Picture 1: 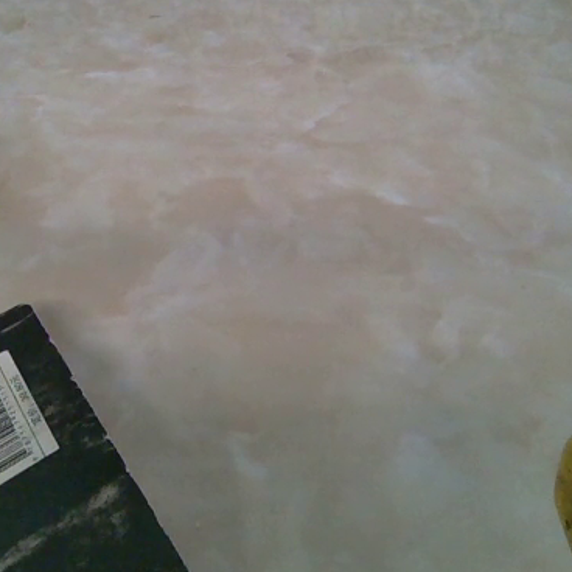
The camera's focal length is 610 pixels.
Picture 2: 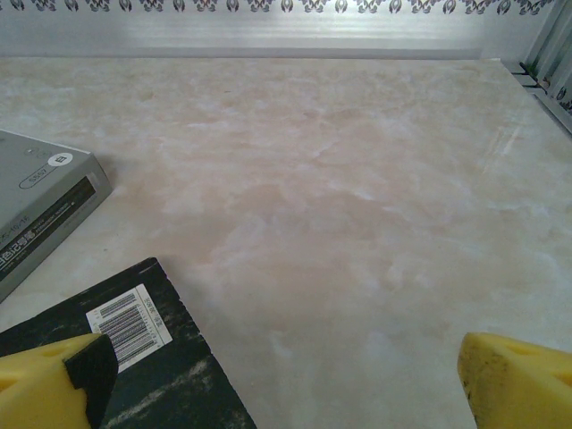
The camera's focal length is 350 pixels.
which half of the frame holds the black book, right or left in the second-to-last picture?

Left

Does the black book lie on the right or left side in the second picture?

Left

